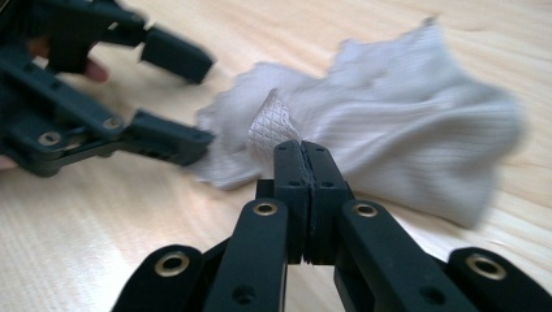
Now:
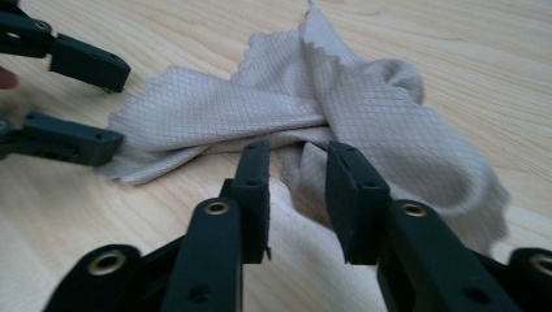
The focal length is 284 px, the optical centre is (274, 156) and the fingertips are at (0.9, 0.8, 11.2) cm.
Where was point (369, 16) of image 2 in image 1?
[470, 31]
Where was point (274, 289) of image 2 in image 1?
out of view
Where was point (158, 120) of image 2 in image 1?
[244, 119]
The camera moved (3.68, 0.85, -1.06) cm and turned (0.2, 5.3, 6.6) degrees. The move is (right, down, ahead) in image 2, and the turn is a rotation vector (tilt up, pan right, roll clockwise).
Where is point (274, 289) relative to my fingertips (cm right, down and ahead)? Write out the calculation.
Match in image 1: out of view, so can't triangulate
Depth ≈ 12.1 cm
Right of the camera = (x − centre x) × depth ÷ focal length = (274 − 274) × 12.1 ÷ 284 = 0.0 cm
Down from the camera = (y − centre y) × depth ÷ focal length = (289 − 156) × 12.1 ÷ 284 = 5.7 cm
Offset = (right, down, depth) − fingertips = (0.0, 5.7, 12.1) − (0.9, 0.8, 11.2) = (-0.9, 4.9, 0.9) cm
Between the fingers? no
